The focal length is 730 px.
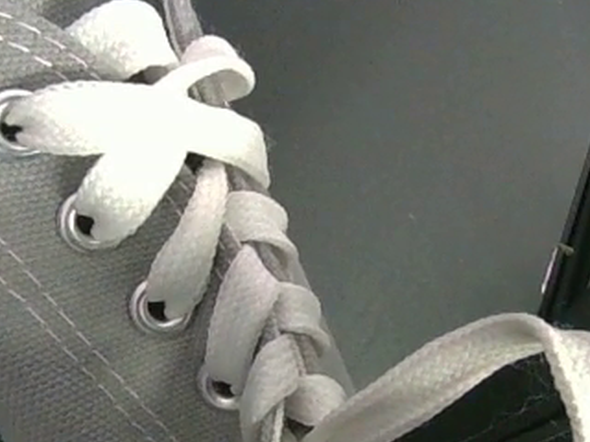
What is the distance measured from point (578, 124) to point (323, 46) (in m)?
0.301

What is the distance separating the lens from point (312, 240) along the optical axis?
0.732 feet

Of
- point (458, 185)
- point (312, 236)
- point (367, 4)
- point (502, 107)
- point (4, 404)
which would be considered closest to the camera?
point (4, 404)

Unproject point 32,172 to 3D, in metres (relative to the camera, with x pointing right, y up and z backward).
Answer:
(-0.035, 0.006, -0.100)

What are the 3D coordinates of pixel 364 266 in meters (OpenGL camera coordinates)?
(0.023, -0.015, -0.243)

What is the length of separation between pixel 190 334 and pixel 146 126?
0.031m

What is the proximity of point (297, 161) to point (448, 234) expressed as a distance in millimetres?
100

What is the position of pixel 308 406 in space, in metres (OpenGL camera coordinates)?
(0.002, -0.026, -0.102)

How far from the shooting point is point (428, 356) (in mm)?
95

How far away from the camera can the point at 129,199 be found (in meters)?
0.101

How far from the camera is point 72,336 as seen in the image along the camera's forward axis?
10.2 cm

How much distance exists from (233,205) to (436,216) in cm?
19.4

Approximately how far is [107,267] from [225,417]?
0.029 metres

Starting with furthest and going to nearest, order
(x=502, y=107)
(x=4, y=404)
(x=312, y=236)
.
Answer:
1. (x=502, y=107)
2. (x=312, y=236)
3. (x=4, y=404)

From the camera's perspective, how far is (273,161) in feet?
0.709

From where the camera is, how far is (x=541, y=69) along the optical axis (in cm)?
44.4

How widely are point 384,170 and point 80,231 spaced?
175 mm

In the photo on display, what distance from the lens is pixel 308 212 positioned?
0.224 metres

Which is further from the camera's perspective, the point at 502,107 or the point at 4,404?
the point at 502,107

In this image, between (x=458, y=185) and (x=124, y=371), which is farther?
(x=458, y=185)

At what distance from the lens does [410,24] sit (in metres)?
0.308

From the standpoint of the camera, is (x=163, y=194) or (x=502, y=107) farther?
(x=502, y=107)

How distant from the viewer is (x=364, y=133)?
260 mm
